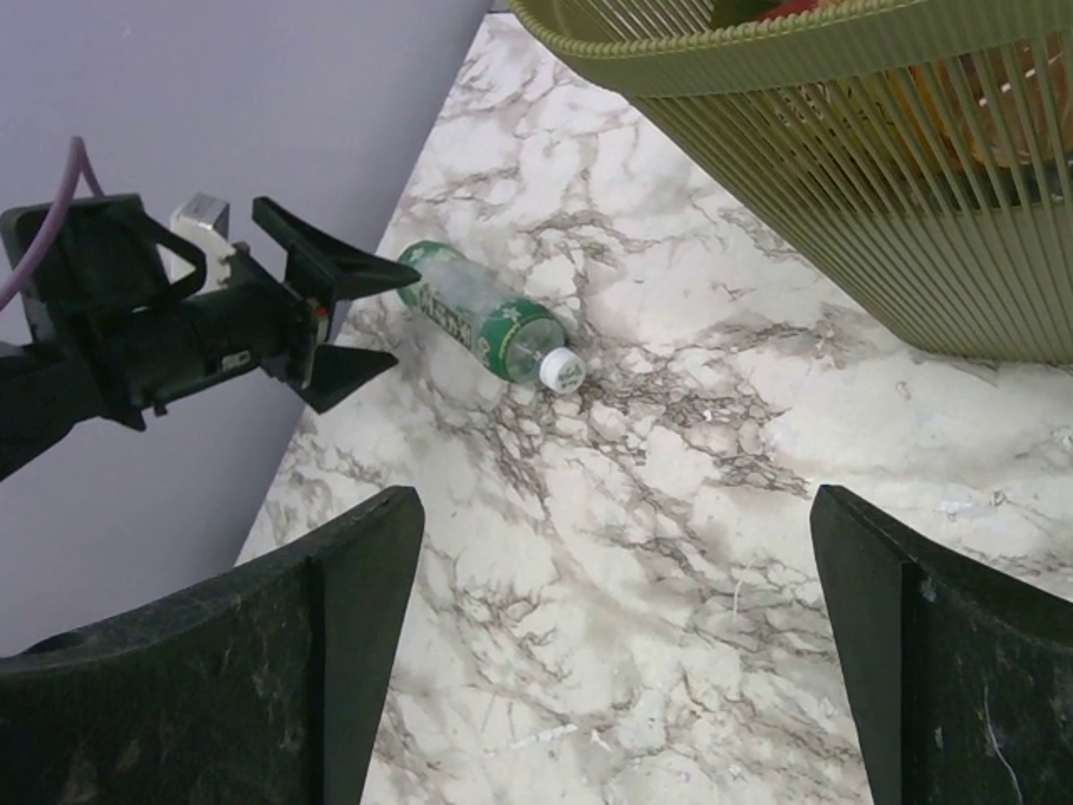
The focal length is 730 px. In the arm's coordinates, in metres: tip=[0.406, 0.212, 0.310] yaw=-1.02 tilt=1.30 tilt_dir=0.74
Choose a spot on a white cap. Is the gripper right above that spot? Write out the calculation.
White cap: at (564, 368)
Spot straight below the gripper: (938, 609)
Error right in the picture ≈ -0.217 m
Error up in the picture ≈ 0.173 m
Picture right, in the arm's axes = (cos(yaw), sin(yaw)) = (cos(-1.02), sin(-1.02)) = (0.523, -0.852)
Picture up, in the arm's axes = (-sin(yaw), cos(yaw)) = (0.852, 0.523)
Move = error right · picture right + error up · picture up = -0.217 · (0.523, -0.852) + 0.173 · (0.852, 0.523) = (0.034, 0.275) m
New position = tip + move = (0.406, 0.212) + (0.034, 0.275) = (0.440, 0.487) m
Length of the move = √(0.034² + 0.275²) = 0.277 m
Lined up (within 0.02 m)? 0.277 ≥ 0.02, so no
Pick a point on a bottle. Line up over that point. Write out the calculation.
Bottle: at (495, 319)
Spot straight below the gripper: (938, 609)
Error right in the picture ≈ -0.265 m
Error up in the picture ≈ 0.216 m
Picture right, in the arm's axes = (cos(yaw), sin(yaw)) = (cos(-1.02), sin(-1.02)) = (0.523, -0.852)
Picture up, in the arm's axes = (-sin(yaw), cos(yaw)) = (0.852, 0.523)
Move = error right · picture right + error up · picture up = -0.265 · (0.523, -0.852) + 0.216 · (0.852, 0.523) = (0.045, 0.339) m
New position = tip + move = (0.406, 0.212) + (0.045, 0.339) = (0.451, 0.551) m
Length of the move = √(0.045² + 0.339²) = 0.342 m
Already lined up (within 0.02 m)? 0.342 ≥ 0.02, so no
